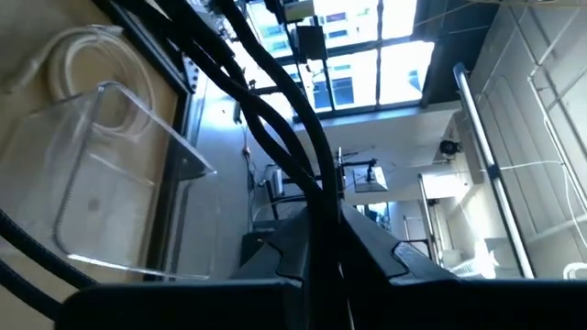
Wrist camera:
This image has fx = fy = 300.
Estimate depth: the spot at pixel (500, 132). Tell me briefly. Answer: 3.77 meters, roughly.
Determine the additional camera distance of the spot at pixel (515, 85) over the spot at pixel (429, 277). Tell me briefly. Answer: 3.34 meters.
With the spot at pixel (114, 58) as zero, what's the depth of the spot at pixel (348, 179)? Tell me briefly. Answer: By about 3.17 meters.
How long would a straight line from the spot at pixel (557, 224) to the spot at pixel (307, 182) be? Tell me briefly. Answer: ~3.94 meters
How far away from the viewer does the spot at pixel (557, 224) sit? Answer in a sentence. Answer: Its depth is about 2.99 meters.
How far is the spot at pixel (307, 182) from me, looking through this camera? Answer in a sentence. Answer: Its depth is about 0.10 meters.
